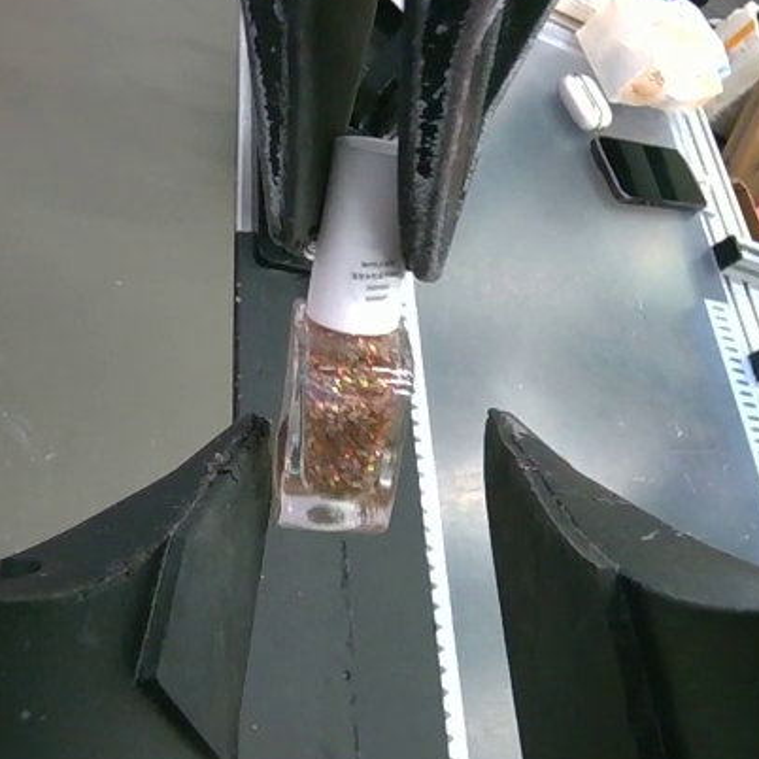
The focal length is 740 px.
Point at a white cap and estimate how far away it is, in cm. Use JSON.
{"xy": [357, 272], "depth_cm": 11.8}
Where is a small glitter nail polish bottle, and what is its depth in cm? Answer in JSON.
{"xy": [342, 429], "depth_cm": 12.2}
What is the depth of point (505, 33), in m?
0.12
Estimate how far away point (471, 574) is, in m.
0.44
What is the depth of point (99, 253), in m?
0.41
